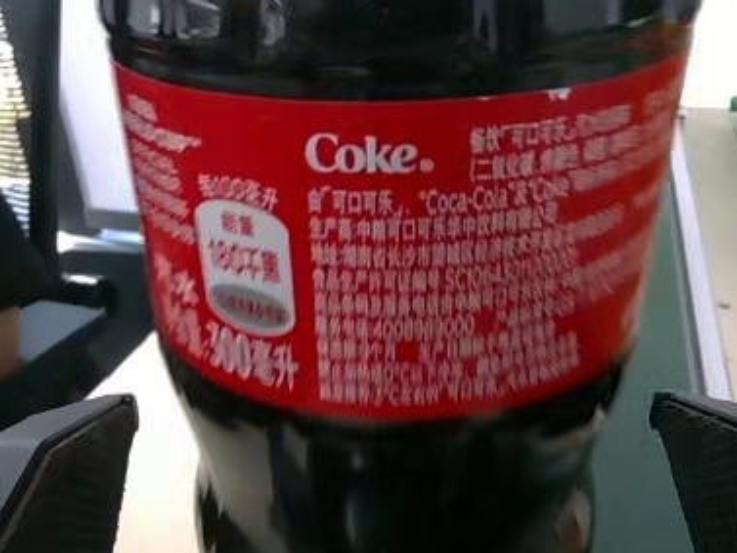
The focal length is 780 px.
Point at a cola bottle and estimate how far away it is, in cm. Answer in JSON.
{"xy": [397, 241], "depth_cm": 6.8}
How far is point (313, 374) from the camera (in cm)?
7.6
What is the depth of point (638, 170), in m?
0.07
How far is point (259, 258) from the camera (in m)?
0.07
